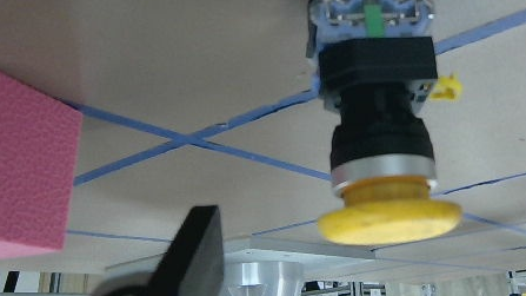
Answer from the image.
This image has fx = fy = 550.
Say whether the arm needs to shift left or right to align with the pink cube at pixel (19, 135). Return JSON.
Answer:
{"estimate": "left"}
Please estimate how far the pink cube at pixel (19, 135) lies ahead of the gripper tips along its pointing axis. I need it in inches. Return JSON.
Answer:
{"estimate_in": 1.8}
